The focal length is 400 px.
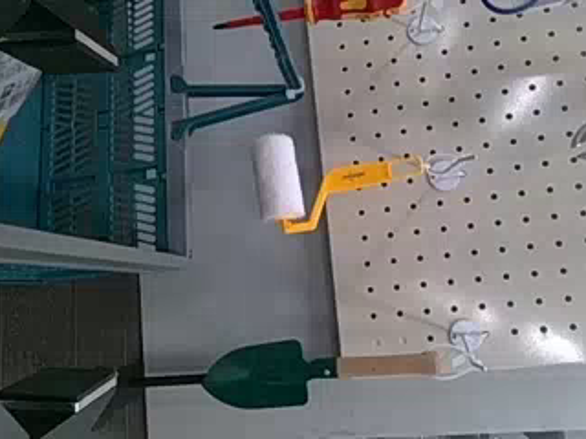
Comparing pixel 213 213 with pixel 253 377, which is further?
pixel 213 213

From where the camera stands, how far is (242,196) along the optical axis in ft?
1.68

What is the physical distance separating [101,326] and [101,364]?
4.4cm

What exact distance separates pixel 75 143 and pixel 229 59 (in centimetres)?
23.9

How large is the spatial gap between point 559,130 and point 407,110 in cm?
16.4

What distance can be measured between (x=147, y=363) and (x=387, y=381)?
12.05 inches

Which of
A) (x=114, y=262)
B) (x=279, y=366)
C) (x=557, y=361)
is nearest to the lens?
(x=114, y=262)

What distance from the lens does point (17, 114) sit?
1.271 feet

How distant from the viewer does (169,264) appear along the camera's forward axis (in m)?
0.29

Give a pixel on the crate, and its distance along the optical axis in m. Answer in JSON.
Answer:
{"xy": [97, 138], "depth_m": 0.384}

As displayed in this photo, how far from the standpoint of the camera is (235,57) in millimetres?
535

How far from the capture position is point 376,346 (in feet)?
1.40

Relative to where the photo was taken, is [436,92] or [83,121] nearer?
[83,121]

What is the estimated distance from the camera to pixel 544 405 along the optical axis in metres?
0.41

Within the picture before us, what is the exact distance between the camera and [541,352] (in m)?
0.39

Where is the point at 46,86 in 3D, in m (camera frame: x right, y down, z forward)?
(-0.245, -0.133, 0.405)

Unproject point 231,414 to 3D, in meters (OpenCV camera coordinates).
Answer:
(-0.074, 0.239, 0.484)

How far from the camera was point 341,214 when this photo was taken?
451mm
